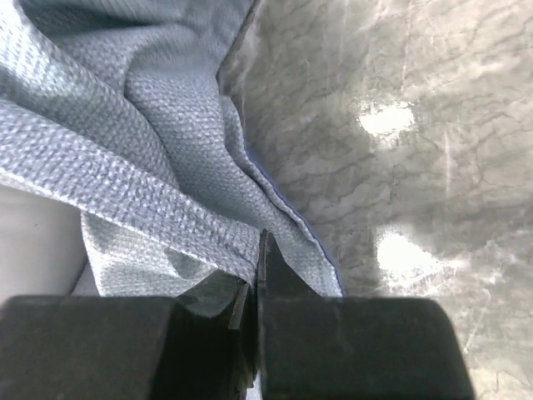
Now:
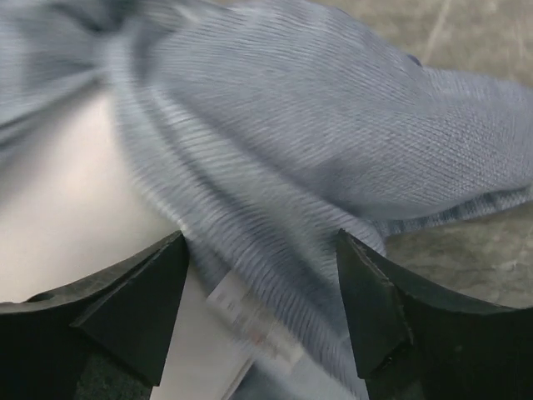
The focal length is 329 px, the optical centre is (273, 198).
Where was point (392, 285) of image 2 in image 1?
on the gripper
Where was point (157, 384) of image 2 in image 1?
on the gripper
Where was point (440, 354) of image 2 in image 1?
on the gripper
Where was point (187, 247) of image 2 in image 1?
on the gripper
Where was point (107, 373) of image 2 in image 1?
on the gripper
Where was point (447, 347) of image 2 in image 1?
on the gripper
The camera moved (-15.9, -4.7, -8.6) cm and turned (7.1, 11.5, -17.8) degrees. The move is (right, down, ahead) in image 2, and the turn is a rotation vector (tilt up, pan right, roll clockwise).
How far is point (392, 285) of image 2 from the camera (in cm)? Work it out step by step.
Match in image 1: it moves with the camera, so can't triangulate
Depth ≈ 8.5 cm
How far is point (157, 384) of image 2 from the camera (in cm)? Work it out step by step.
Match in image 1: it moves with the camera, so can't triangulate
Depth ≈ 11.1 cm
